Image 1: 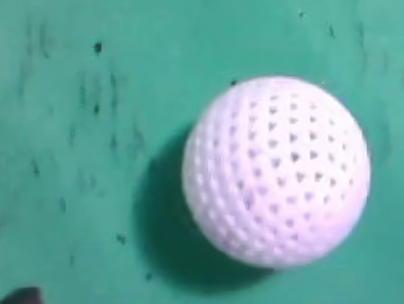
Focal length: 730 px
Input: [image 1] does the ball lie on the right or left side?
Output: right
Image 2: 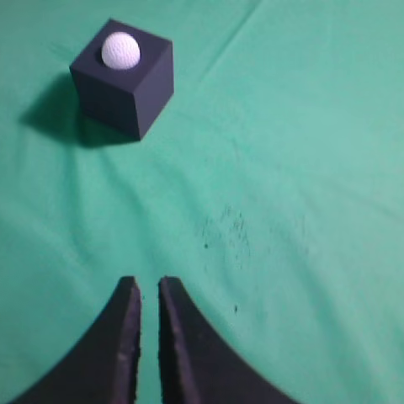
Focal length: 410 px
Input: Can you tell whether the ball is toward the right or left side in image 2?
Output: left
